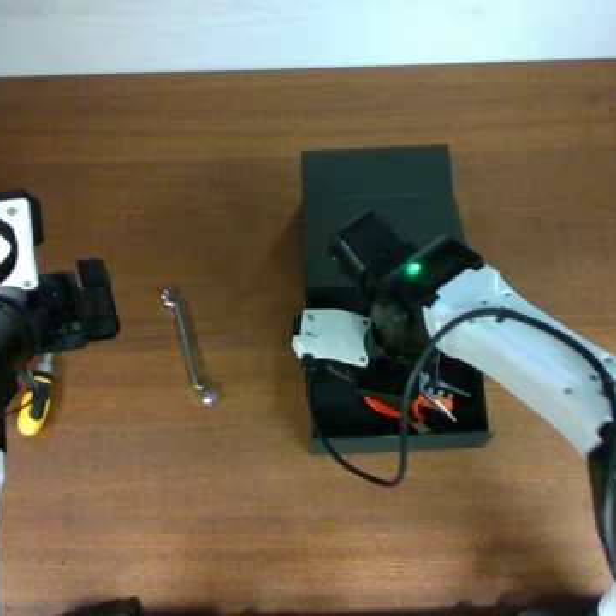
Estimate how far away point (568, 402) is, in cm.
49.2
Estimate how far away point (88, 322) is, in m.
0.645
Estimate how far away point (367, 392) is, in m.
0.753
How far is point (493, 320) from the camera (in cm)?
55.5
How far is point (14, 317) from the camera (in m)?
0.567
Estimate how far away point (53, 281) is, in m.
0.614
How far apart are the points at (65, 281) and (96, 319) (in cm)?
4.5
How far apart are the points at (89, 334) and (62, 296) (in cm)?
4.1
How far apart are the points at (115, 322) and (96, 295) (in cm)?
2.8
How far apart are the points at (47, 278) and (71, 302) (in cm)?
2.6
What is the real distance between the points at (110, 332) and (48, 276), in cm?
6.9
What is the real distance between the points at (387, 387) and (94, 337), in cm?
27.9
